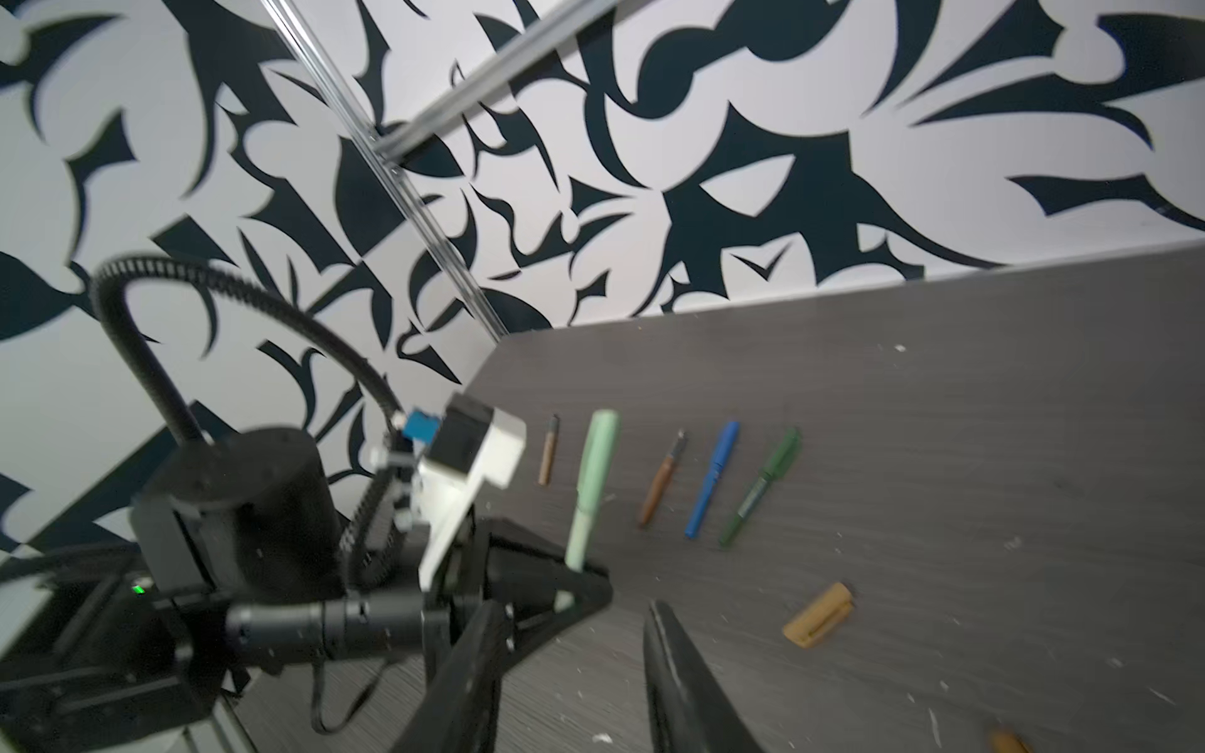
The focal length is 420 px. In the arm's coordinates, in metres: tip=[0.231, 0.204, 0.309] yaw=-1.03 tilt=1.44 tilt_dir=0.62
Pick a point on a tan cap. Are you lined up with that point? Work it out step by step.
Tan cap: pixel (818, 615)
Going straight down, the gripper lands: below the picture
Offset right in the picture: about 0.056 m
Offset up in the picture: about 0.115 m
Picture right, in the arm's axes = (cos(yaw), sin(yaw)) = (cos(-1.03), sin(-1.03)) = (0.515, -0.857)
Picture up, in the arm's axes = (-sin(yaw), cos(yaw)) = (0.857, 0.515)
Move = offset right * picture right + offset up * picture up = 0.056 * (0.515, -0.857) + 0.115 * (0.857, 0.515) = (0.127, 0.011) m
Goal = tip + move = (0.231, 0.204) + (0.127, 0.011) = (0.358, 0.215) m
Length of the move = sqrt(0.127^2 + 0.011^2) = 0.127 m
Lined up (within 0.02 m)? 0.127 >= 0.02, so no
